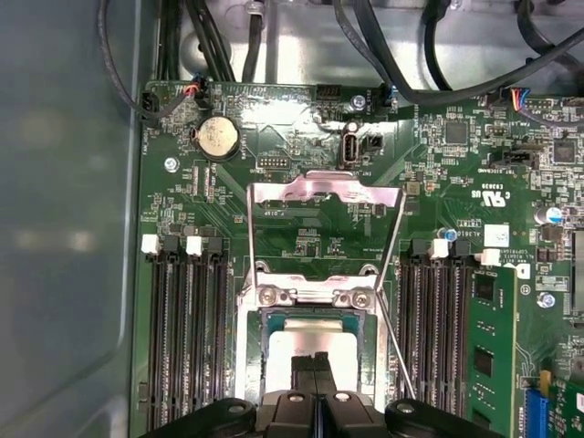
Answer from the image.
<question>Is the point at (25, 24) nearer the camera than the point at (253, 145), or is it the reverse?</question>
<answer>Going with the point at (25, 24).</answer>
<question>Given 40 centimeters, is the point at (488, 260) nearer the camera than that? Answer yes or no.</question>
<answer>Yes.</answer>
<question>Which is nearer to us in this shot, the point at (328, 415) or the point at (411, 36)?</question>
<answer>It looks like the point at (328, 415) is nearer.</answer>
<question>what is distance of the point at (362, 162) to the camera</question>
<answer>Approximately 19 centimeters.</answer>
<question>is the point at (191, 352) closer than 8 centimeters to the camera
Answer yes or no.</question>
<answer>No.</answer>
